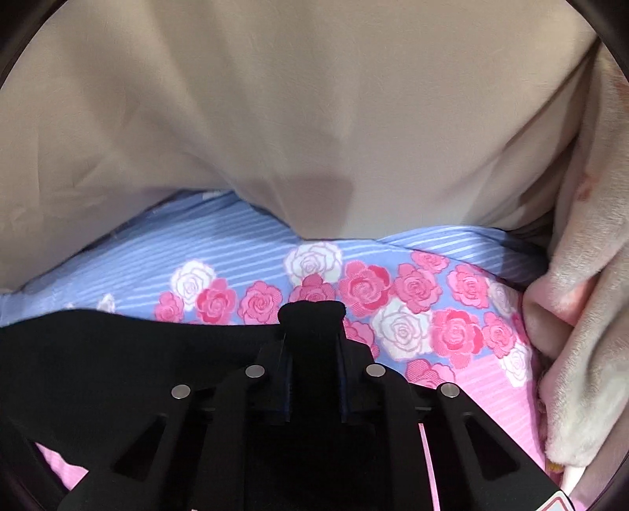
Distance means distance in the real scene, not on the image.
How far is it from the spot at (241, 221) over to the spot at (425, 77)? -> 163 mm
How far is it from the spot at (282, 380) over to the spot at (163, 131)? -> 137 mm
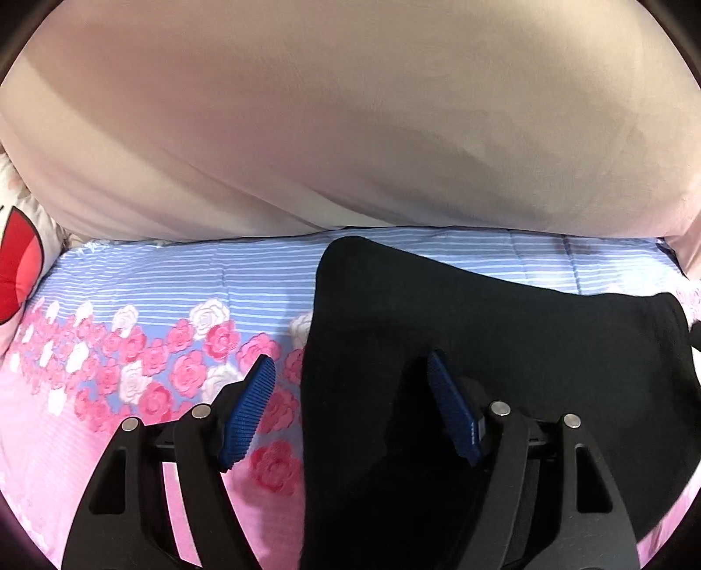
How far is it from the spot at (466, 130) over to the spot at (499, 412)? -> 111 mm
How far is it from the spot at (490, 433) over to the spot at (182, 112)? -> 192 mm
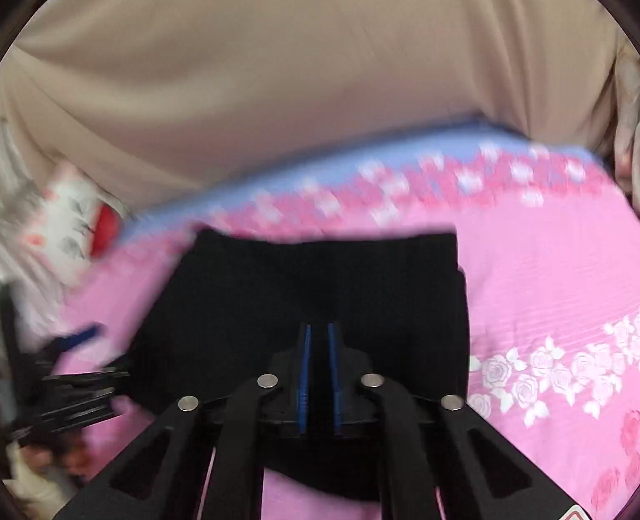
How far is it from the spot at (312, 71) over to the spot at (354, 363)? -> 341 mm
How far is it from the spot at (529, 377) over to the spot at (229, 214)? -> 455 mm
